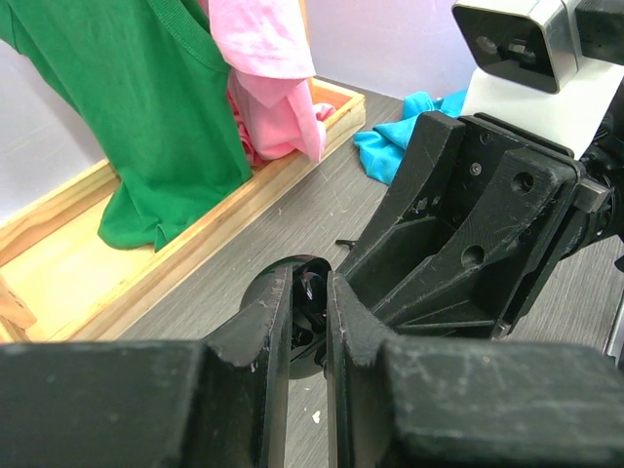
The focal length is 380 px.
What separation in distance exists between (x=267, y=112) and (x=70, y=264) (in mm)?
325

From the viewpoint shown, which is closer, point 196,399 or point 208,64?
point 196,399

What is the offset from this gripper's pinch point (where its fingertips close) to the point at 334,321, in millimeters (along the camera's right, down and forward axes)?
(8, 4, -55)

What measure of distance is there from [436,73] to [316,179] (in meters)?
0.296

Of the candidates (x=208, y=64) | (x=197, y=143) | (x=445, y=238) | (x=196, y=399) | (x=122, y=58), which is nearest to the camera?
(x=196, y=399)

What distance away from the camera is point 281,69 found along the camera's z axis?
0.304m

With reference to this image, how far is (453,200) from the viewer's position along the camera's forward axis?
182 mm

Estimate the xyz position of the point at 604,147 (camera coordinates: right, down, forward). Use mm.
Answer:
(143, -43, 185)

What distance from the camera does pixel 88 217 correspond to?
1.800 ft

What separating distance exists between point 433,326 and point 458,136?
8.3cm

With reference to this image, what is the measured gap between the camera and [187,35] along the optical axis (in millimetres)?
323

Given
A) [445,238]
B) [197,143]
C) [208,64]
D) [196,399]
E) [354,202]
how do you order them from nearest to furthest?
1. [196,399]
2. [445,238]
3. [208,64]
4. [197,143]
5. [354,202]

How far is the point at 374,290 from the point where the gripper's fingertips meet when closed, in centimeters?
5.6

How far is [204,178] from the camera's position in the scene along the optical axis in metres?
0.505

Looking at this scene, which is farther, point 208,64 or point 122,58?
point 122,58

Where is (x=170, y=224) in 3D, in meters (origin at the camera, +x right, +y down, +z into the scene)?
(-0.177, -0.013, 0.475)

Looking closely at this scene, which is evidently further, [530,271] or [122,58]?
[122,58]

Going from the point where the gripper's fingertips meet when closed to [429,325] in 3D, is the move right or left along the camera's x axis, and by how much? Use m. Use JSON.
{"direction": "right", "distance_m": 0.053}

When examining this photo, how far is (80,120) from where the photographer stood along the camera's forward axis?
1.931 ft

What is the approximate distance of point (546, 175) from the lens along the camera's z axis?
0.131 m

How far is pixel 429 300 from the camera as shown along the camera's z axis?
0.506 ft

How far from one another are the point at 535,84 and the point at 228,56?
23.8 cm

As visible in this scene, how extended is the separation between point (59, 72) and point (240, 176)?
23.6 cm

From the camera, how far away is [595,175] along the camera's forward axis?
185mm

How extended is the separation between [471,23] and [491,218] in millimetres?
75

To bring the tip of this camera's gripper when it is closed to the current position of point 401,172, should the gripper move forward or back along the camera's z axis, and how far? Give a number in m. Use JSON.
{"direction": "forward", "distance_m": 0.032}

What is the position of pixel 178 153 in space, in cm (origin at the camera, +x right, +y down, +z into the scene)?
(-16.0, -9.8, 45.8)
